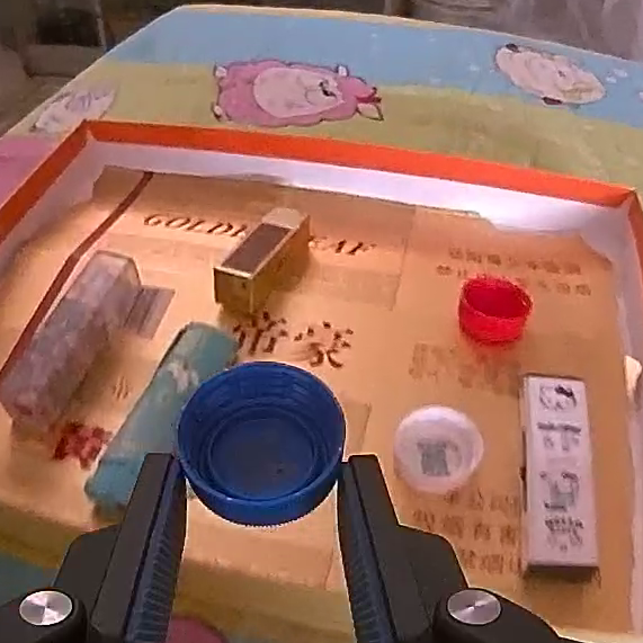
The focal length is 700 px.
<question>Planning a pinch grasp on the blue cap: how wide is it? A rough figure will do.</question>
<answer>0.03 m</answer>
